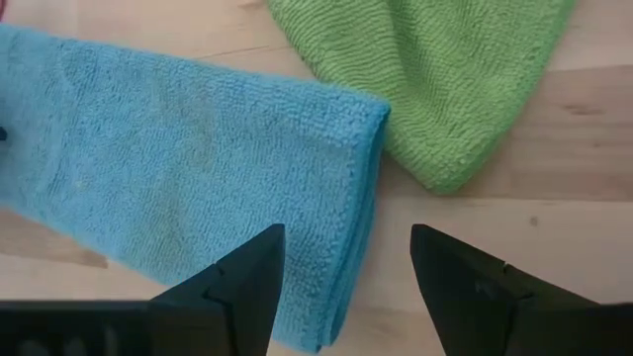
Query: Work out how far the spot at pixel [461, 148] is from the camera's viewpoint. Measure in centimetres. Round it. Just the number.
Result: 10
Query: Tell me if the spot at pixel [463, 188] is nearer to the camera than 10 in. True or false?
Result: True
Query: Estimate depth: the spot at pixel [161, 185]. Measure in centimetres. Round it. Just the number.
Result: 14
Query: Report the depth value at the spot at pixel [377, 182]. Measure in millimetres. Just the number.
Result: 129
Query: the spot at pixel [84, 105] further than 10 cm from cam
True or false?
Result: True
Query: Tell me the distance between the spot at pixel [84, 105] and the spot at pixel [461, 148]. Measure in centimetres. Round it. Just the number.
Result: 18
